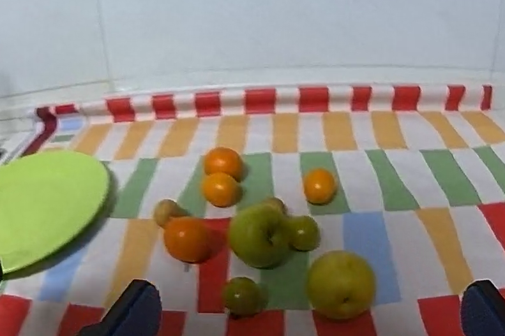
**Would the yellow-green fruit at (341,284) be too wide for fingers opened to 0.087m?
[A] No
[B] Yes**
A

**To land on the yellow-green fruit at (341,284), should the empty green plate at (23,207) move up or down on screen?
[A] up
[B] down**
B

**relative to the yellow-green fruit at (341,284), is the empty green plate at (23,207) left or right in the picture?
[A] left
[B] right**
A

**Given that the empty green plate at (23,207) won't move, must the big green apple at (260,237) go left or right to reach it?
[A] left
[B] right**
A

